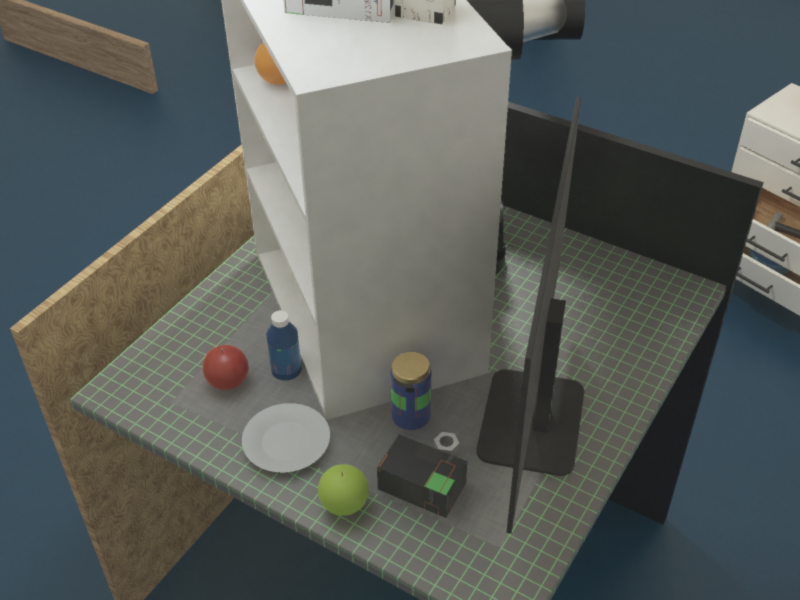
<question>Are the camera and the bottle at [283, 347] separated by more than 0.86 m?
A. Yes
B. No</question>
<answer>A</answer>
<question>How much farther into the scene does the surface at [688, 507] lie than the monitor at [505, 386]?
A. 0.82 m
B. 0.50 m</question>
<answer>A</answer>
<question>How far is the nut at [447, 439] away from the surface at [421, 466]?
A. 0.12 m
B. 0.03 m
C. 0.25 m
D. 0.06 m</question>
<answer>A</answer>
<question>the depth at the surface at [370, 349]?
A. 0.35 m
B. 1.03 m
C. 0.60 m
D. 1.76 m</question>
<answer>D</answer>
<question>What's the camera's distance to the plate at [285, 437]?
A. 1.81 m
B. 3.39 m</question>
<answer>A</answer>
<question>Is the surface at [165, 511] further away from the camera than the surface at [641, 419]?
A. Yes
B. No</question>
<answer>A</answer>
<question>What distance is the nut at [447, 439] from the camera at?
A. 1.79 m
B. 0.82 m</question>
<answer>A</answer>
